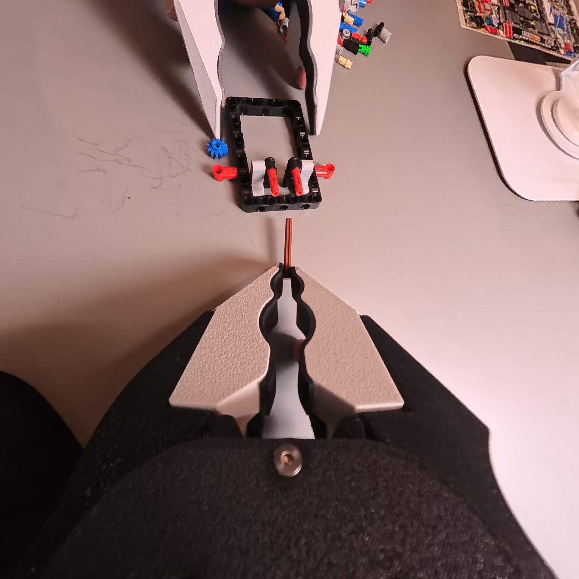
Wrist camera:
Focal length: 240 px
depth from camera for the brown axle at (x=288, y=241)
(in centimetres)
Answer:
15.5
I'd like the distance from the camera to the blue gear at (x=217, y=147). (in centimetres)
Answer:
16.5
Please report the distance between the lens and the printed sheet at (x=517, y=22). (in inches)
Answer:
11.5
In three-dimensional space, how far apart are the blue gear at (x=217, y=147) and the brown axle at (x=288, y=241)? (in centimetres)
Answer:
8.2
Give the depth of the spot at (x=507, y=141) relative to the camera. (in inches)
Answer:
9.2
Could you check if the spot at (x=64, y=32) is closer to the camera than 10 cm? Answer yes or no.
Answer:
No.
